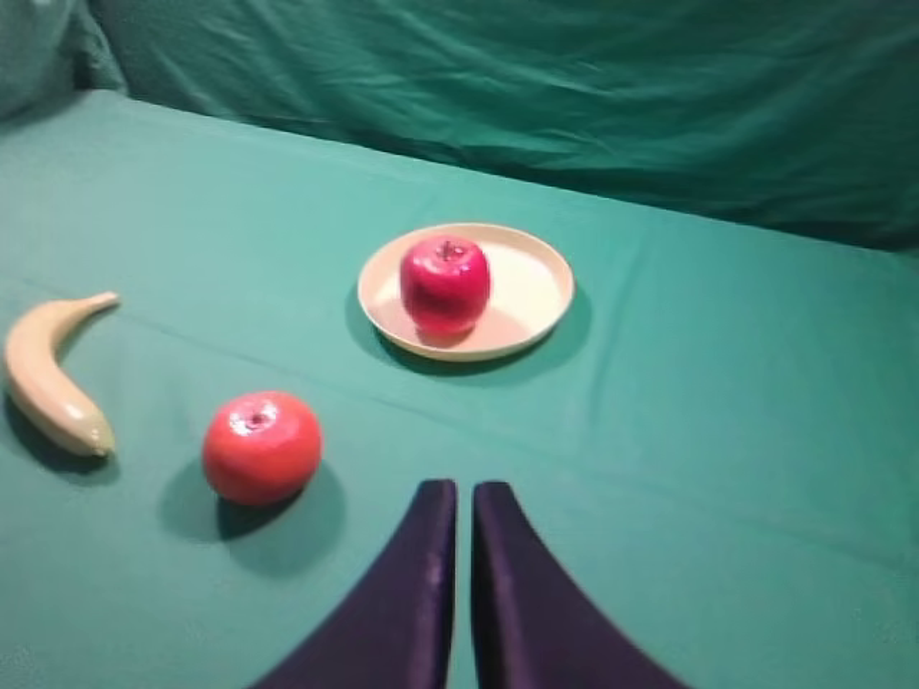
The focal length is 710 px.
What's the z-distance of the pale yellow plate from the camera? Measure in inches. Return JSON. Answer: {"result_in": 25.5}
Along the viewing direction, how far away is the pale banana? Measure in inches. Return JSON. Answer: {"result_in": 19.6}
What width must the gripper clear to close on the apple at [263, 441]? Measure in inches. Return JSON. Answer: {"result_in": 2.8}
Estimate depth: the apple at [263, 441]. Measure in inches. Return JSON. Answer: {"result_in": 17.3}
